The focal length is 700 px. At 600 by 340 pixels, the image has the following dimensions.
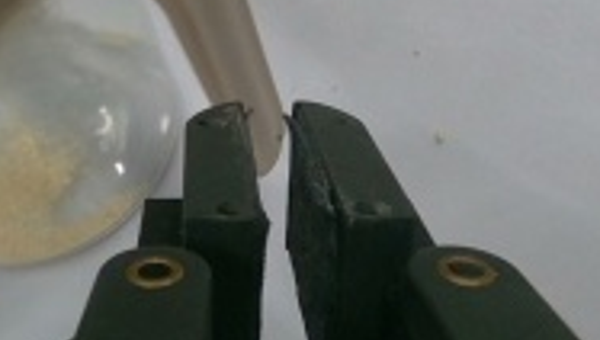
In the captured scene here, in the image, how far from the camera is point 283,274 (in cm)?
15.7

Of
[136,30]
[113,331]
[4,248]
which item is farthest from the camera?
[136,30]

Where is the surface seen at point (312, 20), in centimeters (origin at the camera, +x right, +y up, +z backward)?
(0.3, 4.1, -19.2)

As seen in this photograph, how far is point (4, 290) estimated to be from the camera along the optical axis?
0.16 meters

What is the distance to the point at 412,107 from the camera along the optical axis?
0.17 metres

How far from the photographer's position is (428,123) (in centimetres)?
17.2

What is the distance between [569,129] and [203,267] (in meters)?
0.12

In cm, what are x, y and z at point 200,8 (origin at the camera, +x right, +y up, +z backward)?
(-1.5, 2.5, -10.3)

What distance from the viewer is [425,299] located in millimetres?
69

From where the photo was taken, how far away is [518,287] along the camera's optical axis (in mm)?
72

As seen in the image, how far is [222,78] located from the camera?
0.10 m

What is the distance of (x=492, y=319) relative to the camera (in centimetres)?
6.7

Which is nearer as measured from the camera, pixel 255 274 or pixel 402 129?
pixel 255 274

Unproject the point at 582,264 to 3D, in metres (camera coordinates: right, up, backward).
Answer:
(0.057, -0.019, -0.151)

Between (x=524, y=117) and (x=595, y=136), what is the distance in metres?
0.01

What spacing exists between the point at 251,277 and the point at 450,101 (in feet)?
0.36

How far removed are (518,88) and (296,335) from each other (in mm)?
79

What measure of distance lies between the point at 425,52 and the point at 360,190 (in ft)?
0.36

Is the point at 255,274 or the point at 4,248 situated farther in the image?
the point at 4,248

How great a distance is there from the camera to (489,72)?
17.7 centimetres

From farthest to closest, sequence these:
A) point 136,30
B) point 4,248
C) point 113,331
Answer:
point 136,30 → point 4,248 → point 113,331

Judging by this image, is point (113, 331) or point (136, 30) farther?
point (136, 30)
